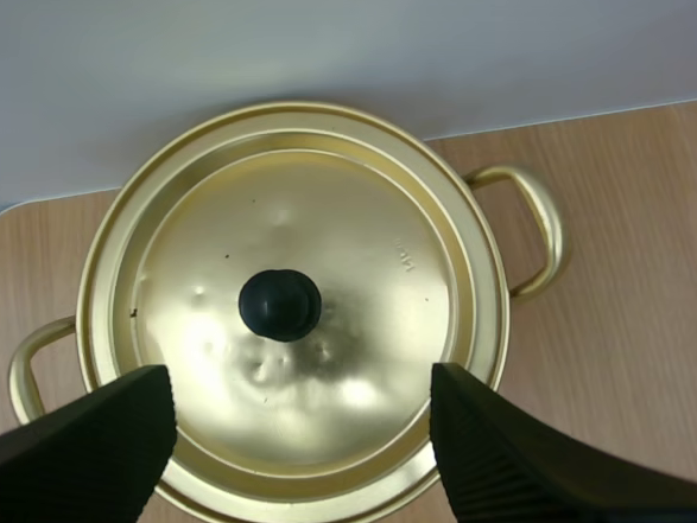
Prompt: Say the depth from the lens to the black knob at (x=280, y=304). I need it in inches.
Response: 6.1

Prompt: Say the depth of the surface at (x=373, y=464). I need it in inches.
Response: 6.8

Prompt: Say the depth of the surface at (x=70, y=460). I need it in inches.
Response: 3.1

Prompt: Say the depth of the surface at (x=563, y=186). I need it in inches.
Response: 9.9

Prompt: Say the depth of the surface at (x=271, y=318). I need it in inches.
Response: 6.1

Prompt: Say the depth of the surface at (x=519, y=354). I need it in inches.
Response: 9.6

